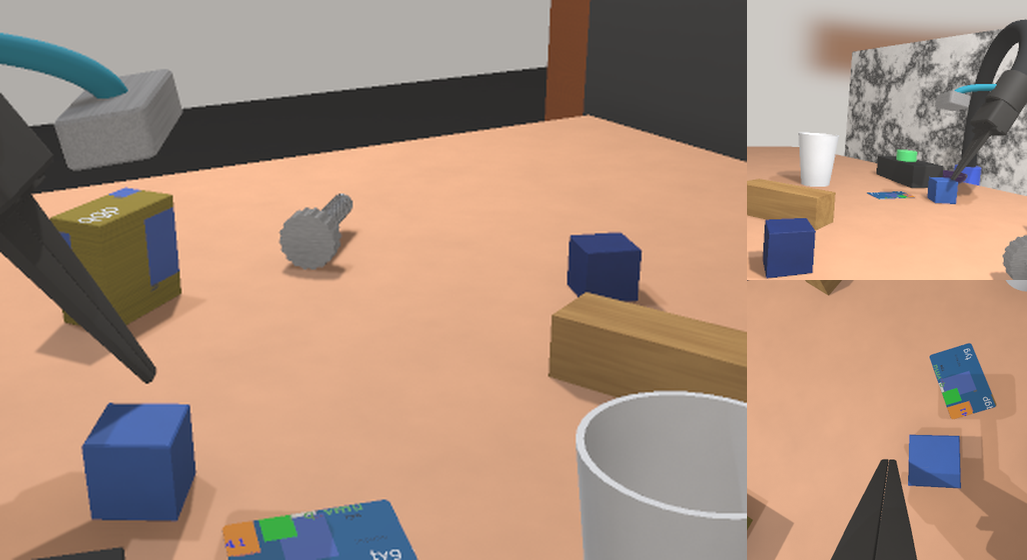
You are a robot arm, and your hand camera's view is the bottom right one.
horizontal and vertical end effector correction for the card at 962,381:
8.2 cm to the right / 5.2 cm up
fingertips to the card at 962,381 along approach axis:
8.7 cm
